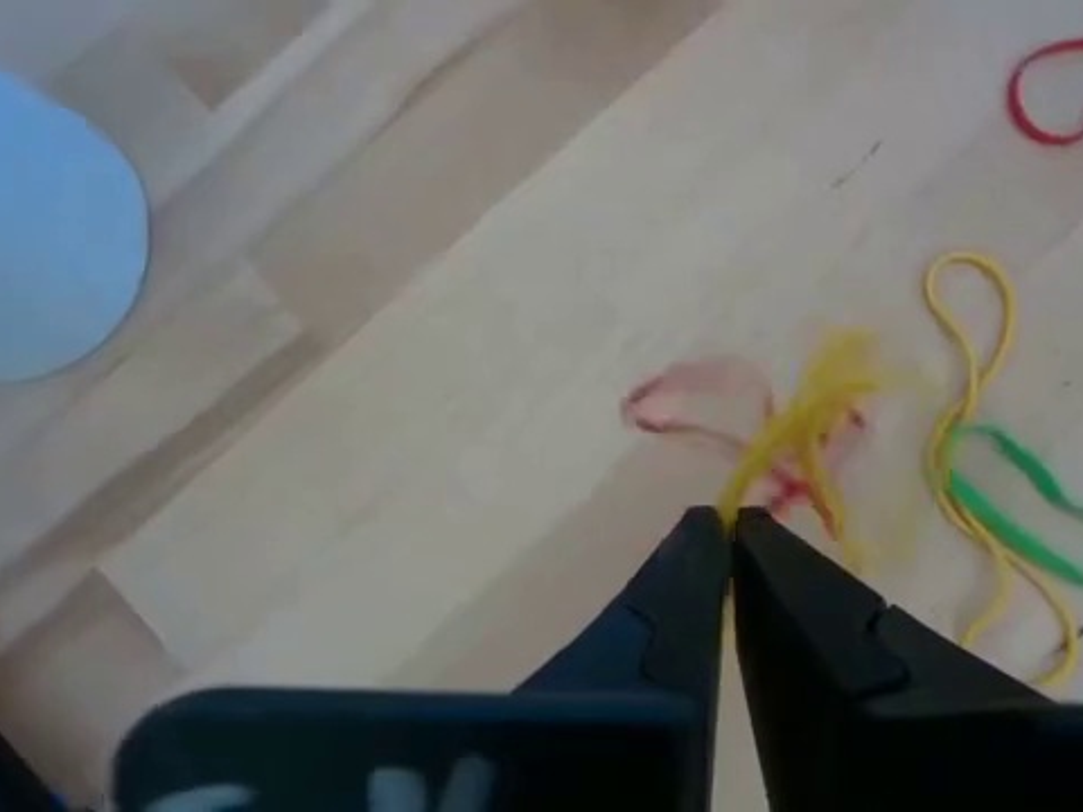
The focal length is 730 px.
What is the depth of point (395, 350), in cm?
24.4
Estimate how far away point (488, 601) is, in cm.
23.8
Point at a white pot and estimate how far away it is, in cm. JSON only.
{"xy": [28, 215], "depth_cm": 19.9}
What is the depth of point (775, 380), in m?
0.244
